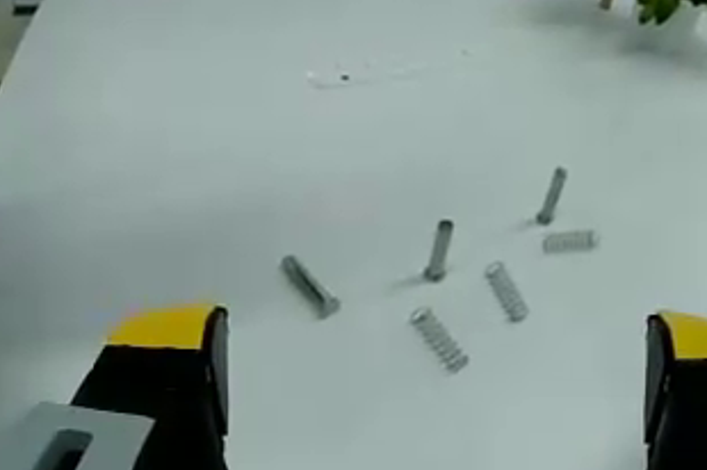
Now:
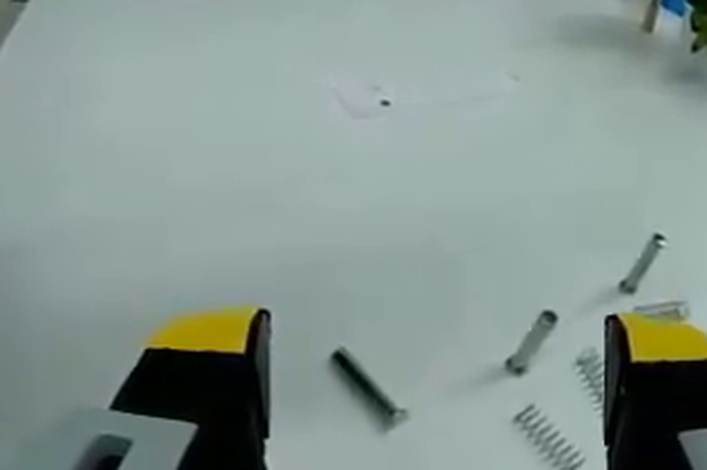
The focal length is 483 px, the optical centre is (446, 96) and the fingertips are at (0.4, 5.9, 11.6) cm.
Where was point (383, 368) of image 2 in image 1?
[325, 273]
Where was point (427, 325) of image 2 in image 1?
[364, 242]
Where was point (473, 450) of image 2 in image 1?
[391, 336]
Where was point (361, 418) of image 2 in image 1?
[302, 308]
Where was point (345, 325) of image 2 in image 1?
[298, 242]
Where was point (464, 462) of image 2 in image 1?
[381, 344]
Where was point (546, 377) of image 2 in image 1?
[458, 284]
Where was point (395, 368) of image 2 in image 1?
[336, 274]
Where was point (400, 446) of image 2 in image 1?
[333, 329]
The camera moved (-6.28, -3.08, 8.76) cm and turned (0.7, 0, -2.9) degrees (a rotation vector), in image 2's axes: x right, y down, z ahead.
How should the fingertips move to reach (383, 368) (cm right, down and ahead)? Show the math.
Match in image 1: (325, 273)
Lens distortion: too large to triangulate
Estimated depth ~ 26.3 cm
Right of the camera ~ -3.9 cm
Down from the camera ~ 16.8 cm
From the fingertips = (right, down, depth) - fingertips = (-3.9, 16.8, 26.3) - (0.4, 5.9, 11.6) = (-4.3, 10.9, 14.7) cm
Between the fingers? no
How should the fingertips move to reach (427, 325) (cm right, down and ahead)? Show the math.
Match in image 1: (364, 242)
Lens distortion: too large to triangulate
Estimated depth ~ 30.0 cm
Right of the camera ~ -1.3 cm
Down from the camera ~ 15.4 cm
From the fingertips = (right, down, depth) - fingertips = (-1.3, 15.4, 30.0) - (0.4, 5.9, 11.6) = (-1.7, 9.5, 18.4) cm
Between the fingers? no
